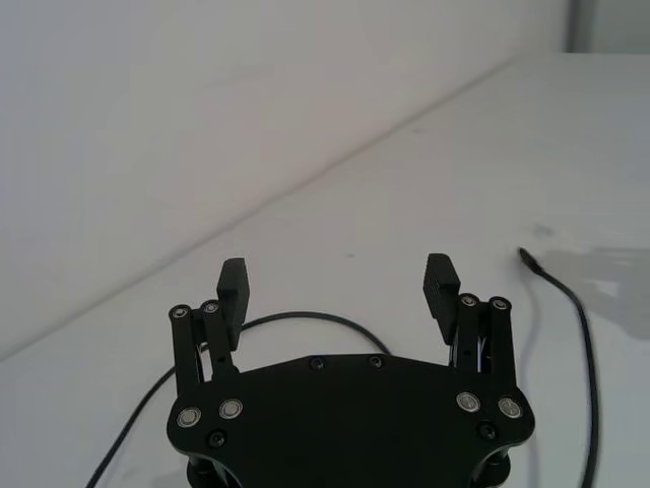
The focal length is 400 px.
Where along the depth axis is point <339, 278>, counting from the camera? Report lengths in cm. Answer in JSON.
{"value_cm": 39.4}
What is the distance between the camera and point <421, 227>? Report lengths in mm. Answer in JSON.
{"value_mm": 447}
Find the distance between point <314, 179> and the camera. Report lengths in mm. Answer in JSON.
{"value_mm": 559}
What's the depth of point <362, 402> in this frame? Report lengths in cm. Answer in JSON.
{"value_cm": 10.1}
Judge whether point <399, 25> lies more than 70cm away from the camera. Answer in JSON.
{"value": false}
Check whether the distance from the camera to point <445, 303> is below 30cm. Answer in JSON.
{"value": true}
